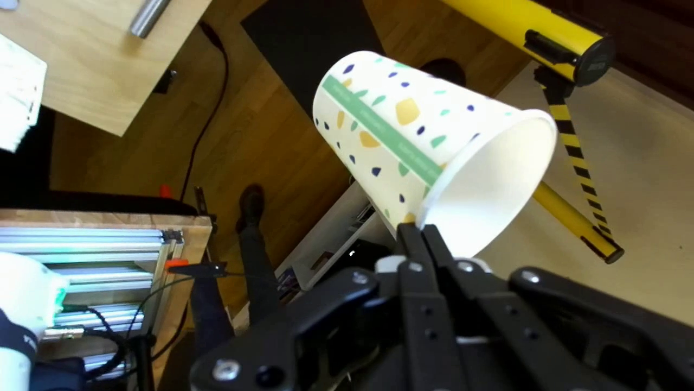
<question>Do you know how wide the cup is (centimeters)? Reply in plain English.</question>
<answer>The cup has a width of 6.8 centimeters.</answer>
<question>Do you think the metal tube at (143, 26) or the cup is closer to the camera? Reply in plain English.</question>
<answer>Weighing the metal tube at (143, 26) against the cup for camera distance, the nearer is the cup.</answer>
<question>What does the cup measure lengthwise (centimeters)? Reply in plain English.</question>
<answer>The longest measurement of the cup is around 12.6 centimeters.</answer>
